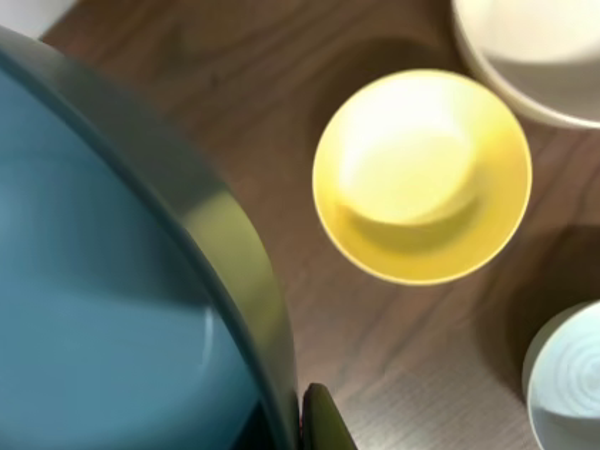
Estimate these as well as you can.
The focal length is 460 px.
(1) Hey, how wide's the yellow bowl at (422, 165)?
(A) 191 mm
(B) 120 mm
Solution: (B) 120 mm
